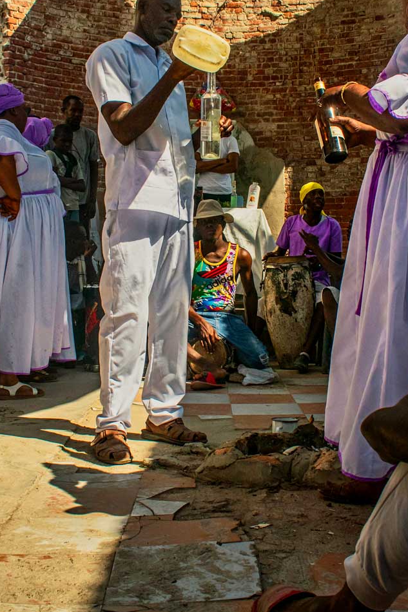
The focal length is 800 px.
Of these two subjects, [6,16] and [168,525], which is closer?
[168,525]

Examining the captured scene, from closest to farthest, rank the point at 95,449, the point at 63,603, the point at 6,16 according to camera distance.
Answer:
the point at 63,603, the point at 95,449, the point at 6,16

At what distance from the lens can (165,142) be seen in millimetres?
3277

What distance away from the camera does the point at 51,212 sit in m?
4.95

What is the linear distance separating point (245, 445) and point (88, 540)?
1.00 m

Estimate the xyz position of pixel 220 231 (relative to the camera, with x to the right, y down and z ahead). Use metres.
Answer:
(0.12, -0.56, 5.89)

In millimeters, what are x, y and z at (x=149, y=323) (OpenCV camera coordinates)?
(-249, 77, 3628)

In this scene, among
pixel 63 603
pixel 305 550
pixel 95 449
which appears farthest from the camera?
pixel 95 449

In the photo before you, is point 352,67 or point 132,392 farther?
point 352,67

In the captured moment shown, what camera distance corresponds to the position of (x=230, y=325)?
226 inches

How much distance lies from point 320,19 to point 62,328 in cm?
760

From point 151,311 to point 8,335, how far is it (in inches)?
55.6

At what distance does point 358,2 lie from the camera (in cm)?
1055

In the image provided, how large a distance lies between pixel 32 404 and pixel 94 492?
1716 millimetres

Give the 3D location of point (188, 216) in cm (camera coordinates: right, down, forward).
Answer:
(-7, -39, 342)

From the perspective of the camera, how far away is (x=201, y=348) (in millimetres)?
5513

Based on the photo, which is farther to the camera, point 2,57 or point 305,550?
point 2,57

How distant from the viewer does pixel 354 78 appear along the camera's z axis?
10.5 meters

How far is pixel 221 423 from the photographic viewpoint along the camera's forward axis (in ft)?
13.0

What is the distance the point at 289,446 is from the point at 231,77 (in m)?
8.81

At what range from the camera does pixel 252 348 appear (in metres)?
5.70

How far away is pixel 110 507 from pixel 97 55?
5.84 ft

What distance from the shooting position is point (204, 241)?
588cm
